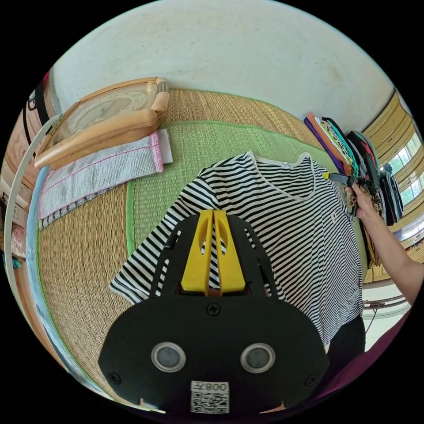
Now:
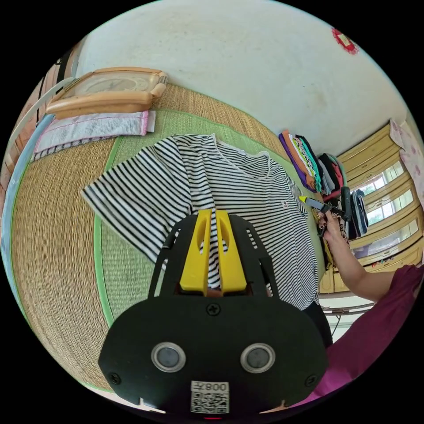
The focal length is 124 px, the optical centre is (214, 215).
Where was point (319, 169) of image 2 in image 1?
[355, 155]
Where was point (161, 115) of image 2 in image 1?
[175, 132]
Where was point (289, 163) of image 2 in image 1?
[323, 152]
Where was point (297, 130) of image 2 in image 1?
[322, 111]
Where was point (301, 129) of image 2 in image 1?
[325, 109]
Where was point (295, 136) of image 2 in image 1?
[322, 119]
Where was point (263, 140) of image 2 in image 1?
[294, 132]
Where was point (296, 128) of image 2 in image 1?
[320, 109]
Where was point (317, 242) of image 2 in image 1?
[360, 239]
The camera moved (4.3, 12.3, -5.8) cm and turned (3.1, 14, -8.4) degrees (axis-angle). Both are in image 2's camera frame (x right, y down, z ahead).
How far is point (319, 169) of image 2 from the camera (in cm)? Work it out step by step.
Same point in image 1: (355, 155)
Lens distortion: too large to triangulate
Estimated depth ≈ 74.1 cm
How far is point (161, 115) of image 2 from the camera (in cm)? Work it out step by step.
Same point in image 1: (175, 132)
Lens distortion: too large to triangulate
Estimated depth ≈ 33.7 cm
